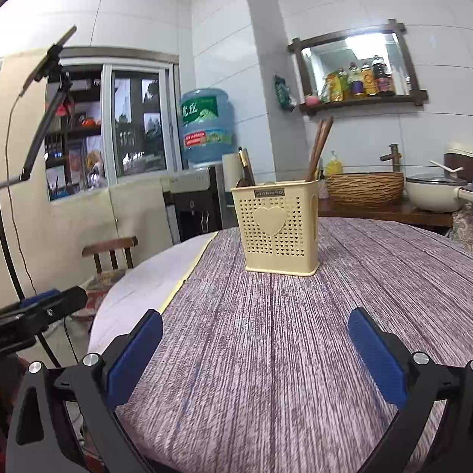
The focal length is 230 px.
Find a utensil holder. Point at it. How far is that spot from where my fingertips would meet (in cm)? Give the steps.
Where the fingertips would meet: at (256, 307), depth ≈ 12.9 cm
Utensil holder: at (276, 215), depth ≈ 36.7 cm
Ahead = object depth − fingertip depth = 36.7 − 12.9 = 23.8 cm
Right of the fingertips ≈ 3.3 cm
Down from the fingertips ≈ -8.1 cm
Straight-line distance = √(ahead² + right² + down²) = √(23.8² + 3.3² + (-8.1)²) = 25.4 cm
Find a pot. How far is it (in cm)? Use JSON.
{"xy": [429, 191], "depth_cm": 63.5}
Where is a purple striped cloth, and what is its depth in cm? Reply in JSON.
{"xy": [255, 390], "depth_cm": 17.2}
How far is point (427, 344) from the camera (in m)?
0.173
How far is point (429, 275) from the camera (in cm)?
30.0
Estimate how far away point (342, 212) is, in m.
0.870
